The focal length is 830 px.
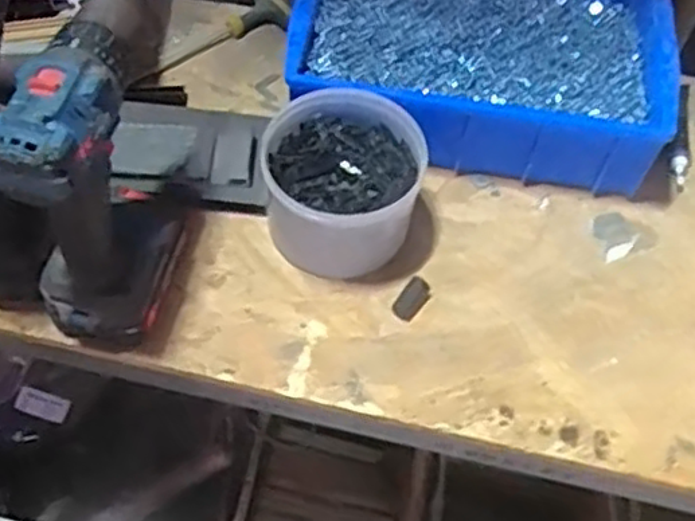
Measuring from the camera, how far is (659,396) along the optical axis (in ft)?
1.95

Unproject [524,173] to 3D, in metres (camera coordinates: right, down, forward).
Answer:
(0.139, -0.069, 0.667)

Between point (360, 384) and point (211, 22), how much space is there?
0.38m

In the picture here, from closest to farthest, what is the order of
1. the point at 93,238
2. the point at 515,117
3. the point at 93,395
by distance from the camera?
the point at 93,238, the point at 515,117, the point at 93,395

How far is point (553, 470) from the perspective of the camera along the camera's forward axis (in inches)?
23.12

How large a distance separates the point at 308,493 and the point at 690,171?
0.65 m

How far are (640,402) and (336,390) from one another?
0.672 feet

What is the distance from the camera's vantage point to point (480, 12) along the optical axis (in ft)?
2.27

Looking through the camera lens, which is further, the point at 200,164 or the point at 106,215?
the point at 200,164

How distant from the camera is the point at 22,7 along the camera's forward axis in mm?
685

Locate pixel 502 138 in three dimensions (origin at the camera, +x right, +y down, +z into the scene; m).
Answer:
(0.117, -0.093, 0.635)

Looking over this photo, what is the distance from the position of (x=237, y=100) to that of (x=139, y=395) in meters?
0.52

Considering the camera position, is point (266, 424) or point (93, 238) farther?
point (266, 424)

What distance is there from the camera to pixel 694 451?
0.58 m

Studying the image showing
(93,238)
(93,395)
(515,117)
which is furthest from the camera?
(93,395)

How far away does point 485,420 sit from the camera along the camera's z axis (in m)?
0.58

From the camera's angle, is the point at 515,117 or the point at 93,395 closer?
the point at 515,117

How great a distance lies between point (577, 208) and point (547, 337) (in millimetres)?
116

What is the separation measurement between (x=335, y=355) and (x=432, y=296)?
0.09m

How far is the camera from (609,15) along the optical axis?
70.8cm

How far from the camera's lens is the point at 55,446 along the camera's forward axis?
108.6cm

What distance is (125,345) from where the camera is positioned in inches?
23.02

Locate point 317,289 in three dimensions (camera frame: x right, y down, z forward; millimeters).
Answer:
(-23, 21, 623)
